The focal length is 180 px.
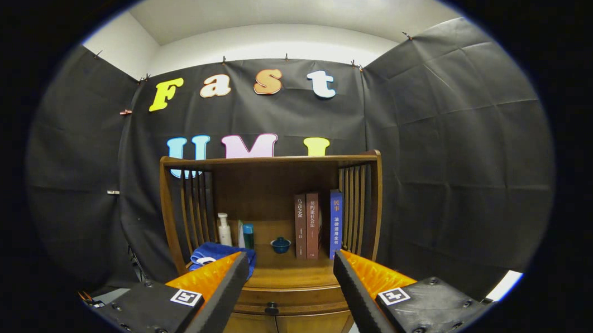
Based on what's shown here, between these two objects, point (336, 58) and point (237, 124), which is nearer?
point (237, 124)

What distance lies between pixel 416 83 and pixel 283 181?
1042mm

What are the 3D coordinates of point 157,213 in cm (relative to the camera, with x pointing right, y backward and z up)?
(-97.3, -96.8, -35.9)

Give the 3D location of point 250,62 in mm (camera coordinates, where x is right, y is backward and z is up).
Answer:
(-358, -1221, 972)

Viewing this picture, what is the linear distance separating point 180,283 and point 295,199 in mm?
517

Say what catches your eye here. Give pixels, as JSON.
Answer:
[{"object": "cabinet", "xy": [272, 239]}]

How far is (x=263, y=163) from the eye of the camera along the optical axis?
1.442ft

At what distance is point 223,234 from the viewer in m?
0.584

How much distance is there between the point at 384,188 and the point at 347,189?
56.1 centimetres

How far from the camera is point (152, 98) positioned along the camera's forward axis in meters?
1.046

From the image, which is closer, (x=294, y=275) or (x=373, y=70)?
(x=294, y=275)

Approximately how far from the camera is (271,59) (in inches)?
49.27

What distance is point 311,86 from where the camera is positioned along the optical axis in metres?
1.240

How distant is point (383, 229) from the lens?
995mm

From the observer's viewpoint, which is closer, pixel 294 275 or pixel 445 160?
pixel 294 275

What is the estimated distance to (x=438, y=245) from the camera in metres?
0.606

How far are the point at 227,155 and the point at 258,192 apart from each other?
48.5 cm

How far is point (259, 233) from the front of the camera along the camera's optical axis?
28.26 inches
